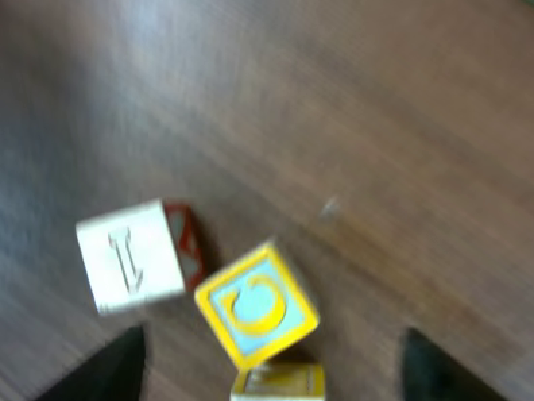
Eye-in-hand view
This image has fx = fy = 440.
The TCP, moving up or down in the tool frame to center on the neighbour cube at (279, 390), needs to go 4 cm down.
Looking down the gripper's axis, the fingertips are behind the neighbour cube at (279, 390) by 3 cm.
